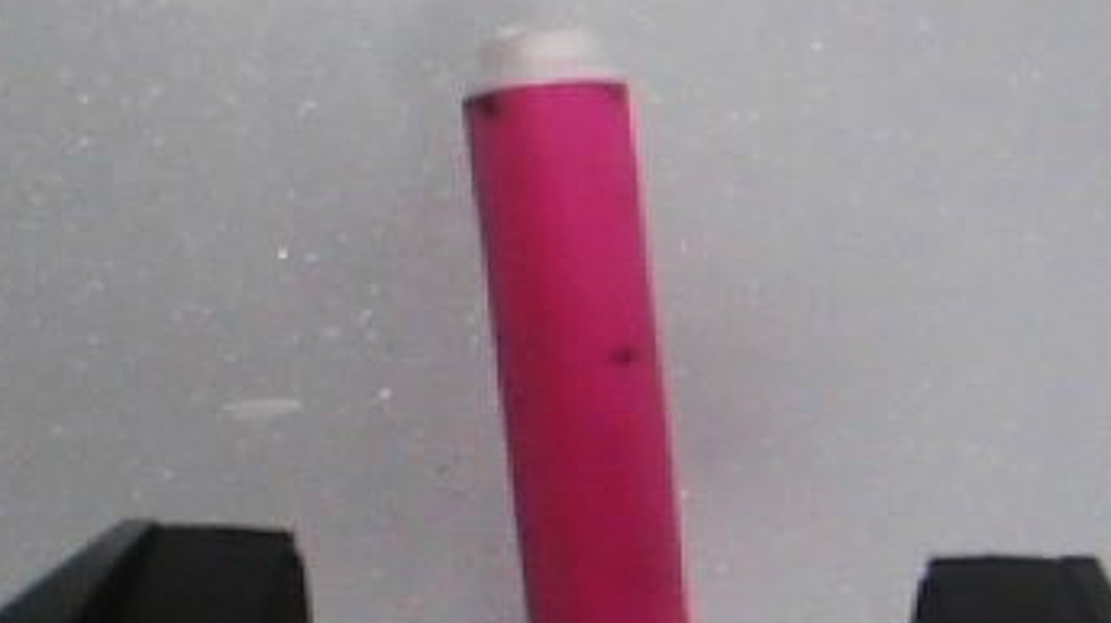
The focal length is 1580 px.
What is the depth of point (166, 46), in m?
0.158
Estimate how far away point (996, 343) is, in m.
0.163
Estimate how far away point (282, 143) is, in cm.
15.9
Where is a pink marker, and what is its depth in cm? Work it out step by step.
Position in the image: (547, 121)
Endpoints: (529, 593), (683, 575)
Size in pixels = sqrt((683 - 529)**2 + (593 - 575)**2) = 155 px
Actual size ~ 1.5 cm
Distance from the camera = focal length * actual size / size in pixels = 1580 * 1.5 / 155 = 15.3 cm
